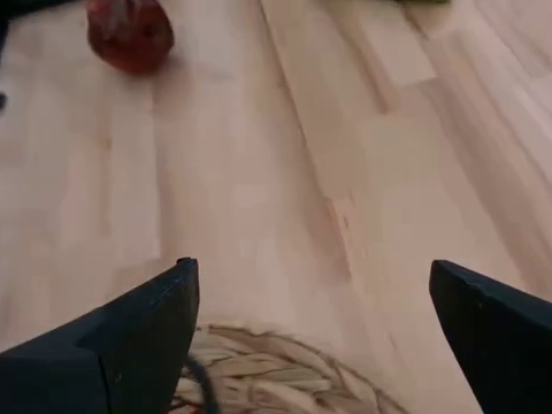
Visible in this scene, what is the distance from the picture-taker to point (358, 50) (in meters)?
0.374

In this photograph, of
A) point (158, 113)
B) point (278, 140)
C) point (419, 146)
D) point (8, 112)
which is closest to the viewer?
point (419, 146)

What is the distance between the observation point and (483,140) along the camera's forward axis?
0.979ft

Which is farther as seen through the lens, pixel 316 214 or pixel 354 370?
pixel 316 214

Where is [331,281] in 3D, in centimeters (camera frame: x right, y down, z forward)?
(4.0, 5.3, 26.7)

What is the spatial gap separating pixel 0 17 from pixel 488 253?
0.639 meters

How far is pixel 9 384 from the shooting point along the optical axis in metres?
0.041

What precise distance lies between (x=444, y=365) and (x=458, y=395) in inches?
0.70

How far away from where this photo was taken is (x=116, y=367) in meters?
0.063

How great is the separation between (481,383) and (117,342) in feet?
0.257

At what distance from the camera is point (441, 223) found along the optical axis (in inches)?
10.72

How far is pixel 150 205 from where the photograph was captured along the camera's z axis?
0.329 m

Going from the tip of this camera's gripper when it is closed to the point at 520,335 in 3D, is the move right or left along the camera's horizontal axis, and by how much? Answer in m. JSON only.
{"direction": "right", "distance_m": 0.034}

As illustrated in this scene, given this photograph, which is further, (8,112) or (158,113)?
(8,112)

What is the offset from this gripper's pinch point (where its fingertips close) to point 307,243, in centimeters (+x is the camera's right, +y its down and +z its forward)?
(1.1, 0.8, 17.6)

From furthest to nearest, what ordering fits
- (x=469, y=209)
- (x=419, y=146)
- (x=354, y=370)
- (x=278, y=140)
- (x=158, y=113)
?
1. (x=158, y=113)
2. (x=278, y=140)
3. (x=419, y=146)
4. (x=469, y=209)
5. (x=354, y=370)

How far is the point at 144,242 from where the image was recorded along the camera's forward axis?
12.29 inches

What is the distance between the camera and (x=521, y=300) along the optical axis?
0.076 metres

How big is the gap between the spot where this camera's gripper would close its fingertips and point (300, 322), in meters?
0.160

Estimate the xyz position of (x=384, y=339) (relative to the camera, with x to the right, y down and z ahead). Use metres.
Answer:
(0.072, 0.087, 0.242)

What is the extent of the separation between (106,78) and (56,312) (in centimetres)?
26.2

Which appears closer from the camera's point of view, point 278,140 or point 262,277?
point 262,277

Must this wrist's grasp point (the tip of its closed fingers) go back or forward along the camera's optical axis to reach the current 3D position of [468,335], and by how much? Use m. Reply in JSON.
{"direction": "back", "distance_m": 0.021}

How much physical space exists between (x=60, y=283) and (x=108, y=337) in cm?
29.0

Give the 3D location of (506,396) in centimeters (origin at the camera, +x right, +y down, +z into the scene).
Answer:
(4.8, 3.9, 7.5)

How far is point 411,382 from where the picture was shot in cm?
22.7

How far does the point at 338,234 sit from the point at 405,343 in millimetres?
89
